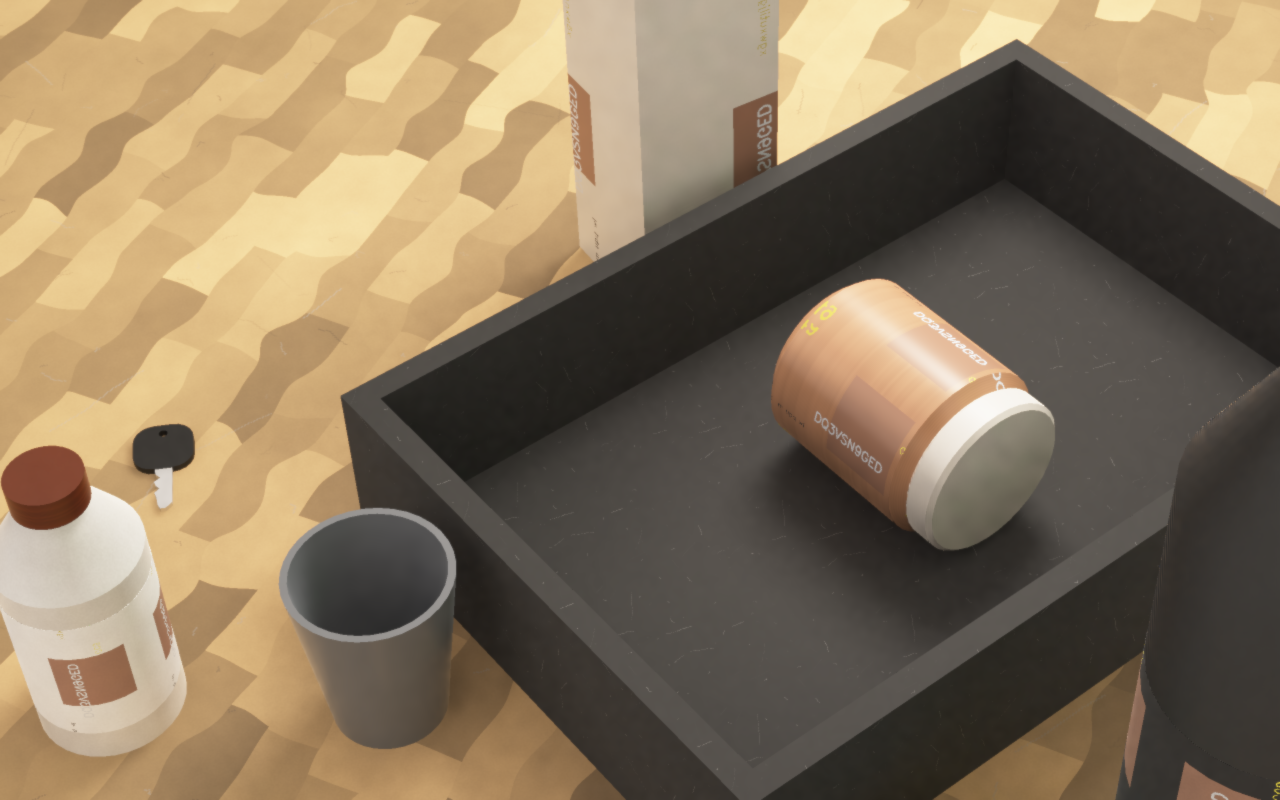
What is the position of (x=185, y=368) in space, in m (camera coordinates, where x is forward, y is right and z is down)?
(1.050, -0.209, -0.015)

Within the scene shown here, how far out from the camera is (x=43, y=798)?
88.0cm

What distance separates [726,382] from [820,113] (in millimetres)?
207

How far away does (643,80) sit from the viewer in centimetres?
96.6

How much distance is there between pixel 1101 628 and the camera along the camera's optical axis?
87.5cm

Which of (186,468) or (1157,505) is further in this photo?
(186,468)

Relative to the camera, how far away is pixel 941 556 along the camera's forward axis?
0.95 metres

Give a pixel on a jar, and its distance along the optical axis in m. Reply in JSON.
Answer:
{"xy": [912, 414], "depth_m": 0.908}

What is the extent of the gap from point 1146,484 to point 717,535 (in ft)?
0.61

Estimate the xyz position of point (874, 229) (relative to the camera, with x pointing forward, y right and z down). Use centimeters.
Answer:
(107.7, 11.1, -8.1)

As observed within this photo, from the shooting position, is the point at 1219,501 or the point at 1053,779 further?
the point at 1053,779

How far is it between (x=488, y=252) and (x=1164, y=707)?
19.48 inches

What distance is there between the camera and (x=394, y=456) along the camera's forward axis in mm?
906

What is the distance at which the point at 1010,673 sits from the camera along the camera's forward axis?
2.778ft

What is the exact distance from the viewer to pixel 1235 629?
25.48 inches

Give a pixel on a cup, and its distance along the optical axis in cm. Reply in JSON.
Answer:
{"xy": [372, 596], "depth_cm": 90.0}

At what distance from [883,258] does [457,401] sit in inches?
9.48

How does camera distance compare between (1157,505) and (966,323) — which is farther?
(966,323)

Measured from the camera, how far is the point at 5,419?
40.58 inches
